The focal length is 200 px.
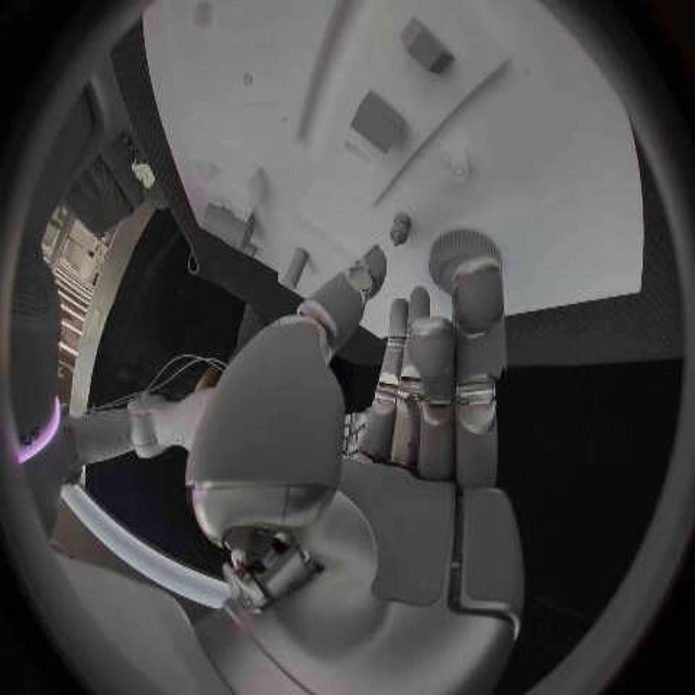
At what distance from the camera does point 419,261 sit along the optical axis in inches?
6.58

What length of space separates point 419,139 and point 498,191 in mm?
55

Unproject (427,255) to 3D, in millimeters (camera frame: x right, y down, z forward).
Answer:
(67, -64, 156)

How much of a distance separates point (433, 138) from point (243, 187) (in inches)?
6.00

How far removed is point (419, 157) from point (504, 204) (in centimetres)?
5.9

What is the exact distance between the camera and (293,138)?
0.334 ft

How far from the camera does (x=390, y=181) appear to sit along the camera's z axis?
10.9cm

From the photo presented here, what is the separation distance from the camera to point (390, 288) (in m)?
0.225

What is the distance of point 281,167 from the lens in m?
0.127

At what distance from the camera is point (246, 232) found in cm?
19.3

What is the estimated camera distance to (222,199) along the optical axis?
0.515 feet

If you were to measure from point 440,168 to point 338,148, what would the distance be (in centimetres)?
6.5

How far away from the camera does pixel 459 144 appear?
7.5 centimetres

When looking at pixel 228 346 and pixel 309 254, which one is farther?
pixel 228 346

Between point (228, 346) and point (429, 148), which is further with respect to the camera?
point (228, 346)

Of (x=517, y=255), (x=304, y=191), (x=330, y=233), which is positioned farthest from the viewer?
(x=330, y=233)

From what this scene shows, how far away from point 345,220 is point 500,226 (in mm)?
123

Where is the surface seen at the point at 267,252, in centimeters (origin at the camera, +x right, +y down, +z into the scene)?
(-11.9, -10.9, 25.7)

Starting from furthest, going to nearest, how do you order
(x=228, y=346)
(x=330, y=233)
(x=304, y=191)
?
(x=228, y=346), (x=330, y=233), (x=304, y=191)

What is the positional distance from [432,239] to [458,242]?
0.025 meters

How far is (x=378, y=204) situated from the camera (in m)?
0.134

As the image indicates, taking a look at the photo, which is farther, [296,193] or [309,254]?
[309,254]

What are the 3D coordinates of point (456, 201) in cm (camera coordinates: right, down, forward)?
(7.0, -7.7, 10.5)
